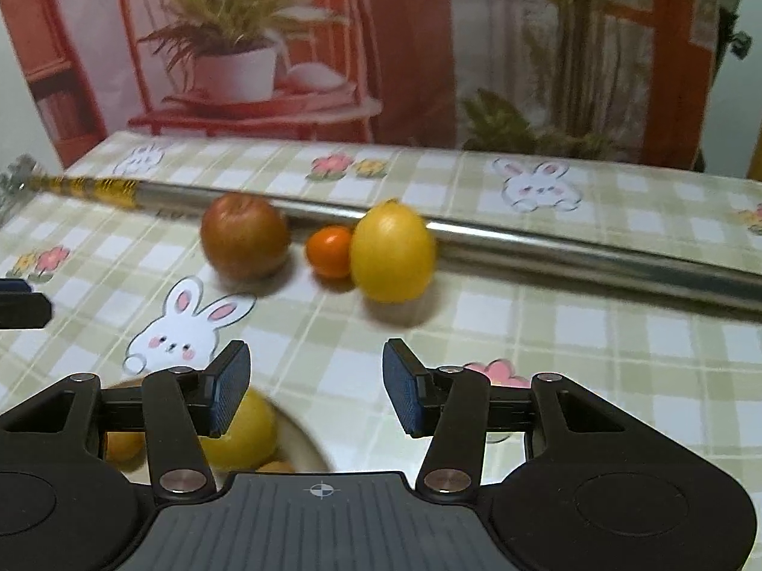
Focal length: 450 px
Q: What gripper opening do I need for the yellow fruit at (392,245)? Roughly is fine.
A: My estimate is 5 cm.
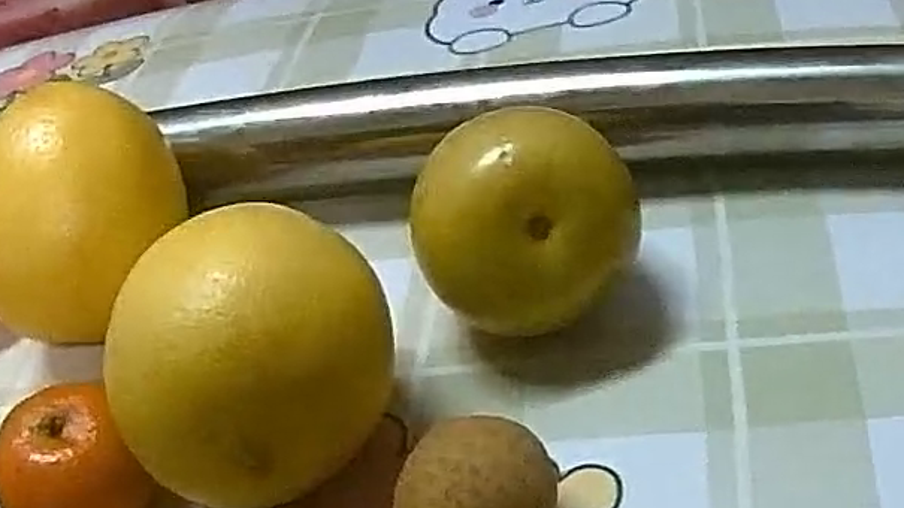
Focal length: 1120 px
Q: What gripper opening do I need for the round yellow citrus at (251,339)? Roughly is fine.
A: My estimate is 6 cm.
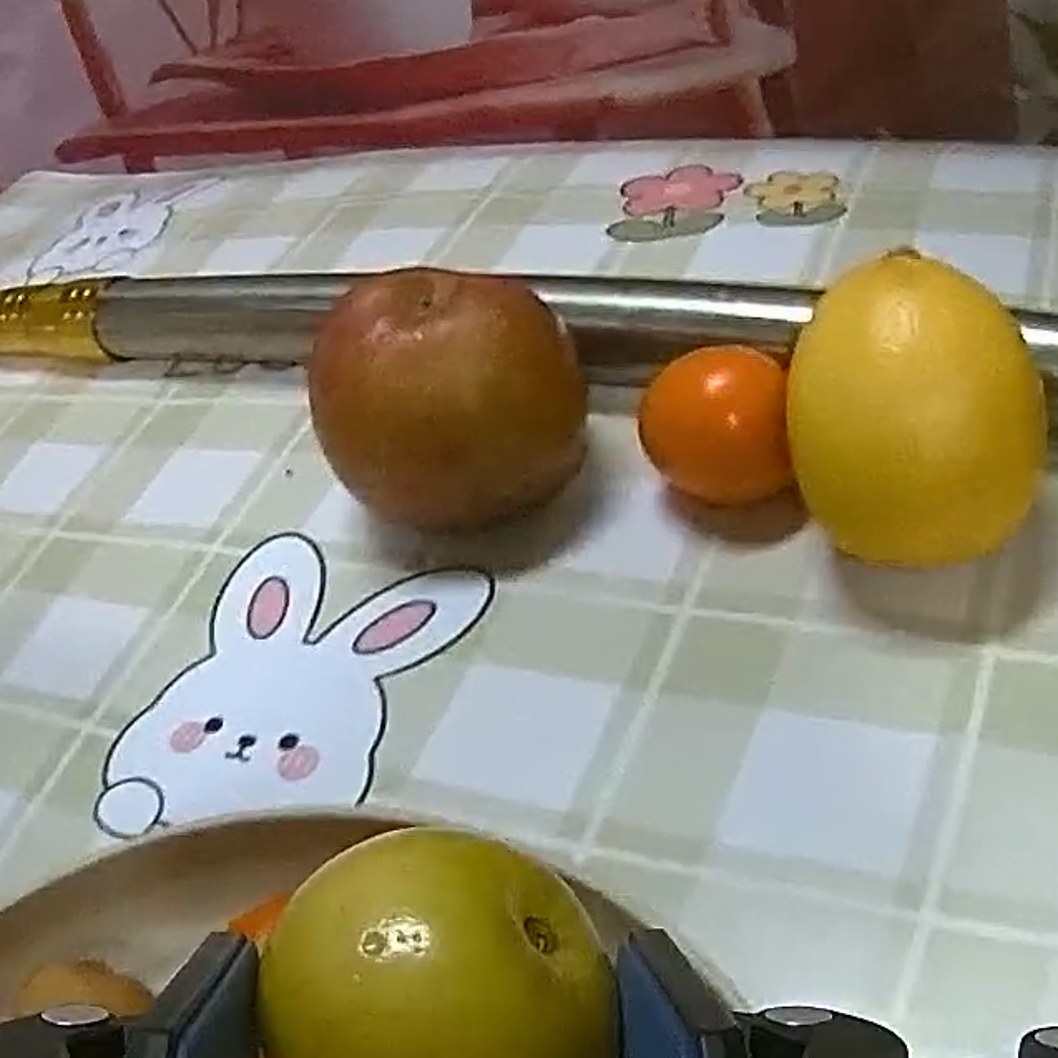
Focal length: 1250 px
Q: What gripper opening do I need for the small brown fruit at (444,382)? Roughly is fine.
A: My estimate is 7 cm.
